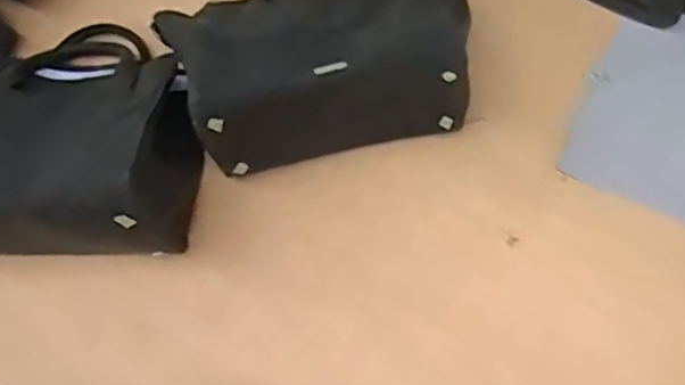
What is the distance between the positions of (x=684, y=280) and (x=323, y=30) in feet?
1.308

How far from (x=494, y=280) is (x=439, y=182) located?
11.0 centimetres

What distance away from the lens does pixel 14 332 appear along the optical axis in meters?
0.617

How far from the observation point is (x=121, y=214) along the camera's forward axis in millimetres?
534

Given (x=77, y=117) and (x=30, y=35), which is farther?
(x=30, y=35)

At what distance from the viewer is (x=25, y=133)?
1.968ft

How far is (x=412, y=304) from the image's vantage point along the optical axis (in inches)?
23.38

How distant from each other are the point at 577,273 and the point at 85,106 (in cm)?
48.0

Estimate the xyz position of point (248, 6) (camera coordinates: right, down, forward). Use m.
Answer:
(-0.089, -0.183, 0.669)

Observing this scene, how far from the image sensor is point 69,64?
0.708 m

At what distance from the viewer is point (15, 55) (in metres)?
0.698

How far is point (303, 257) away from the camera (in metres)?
0.618

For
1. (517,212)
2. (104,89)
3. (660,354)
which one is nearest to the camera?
(660,354)

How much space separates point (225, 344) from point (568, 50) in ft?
1.454

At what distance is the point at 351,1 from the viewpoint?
2.164ft

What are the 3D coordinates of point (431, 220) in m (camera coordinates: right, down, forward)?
(0.088, 0.027, 0.614)

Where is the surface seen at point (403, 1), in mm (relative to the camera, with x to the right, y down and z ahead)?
(60, -179, 612)

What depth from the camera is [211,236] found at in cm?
62.7

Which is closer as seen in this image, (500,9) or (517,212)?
(517,212)

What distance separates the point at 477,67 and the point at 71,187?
38.4 centimetres

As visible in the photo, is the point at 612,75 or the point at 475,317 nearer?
the point at 475,317

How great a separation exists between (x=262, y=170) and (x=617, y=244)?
0.342m

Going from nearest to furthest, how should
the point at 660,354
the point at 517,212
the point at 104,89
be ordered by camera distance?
the point at 660,354 < the point at 517,212 < the point at 104,89
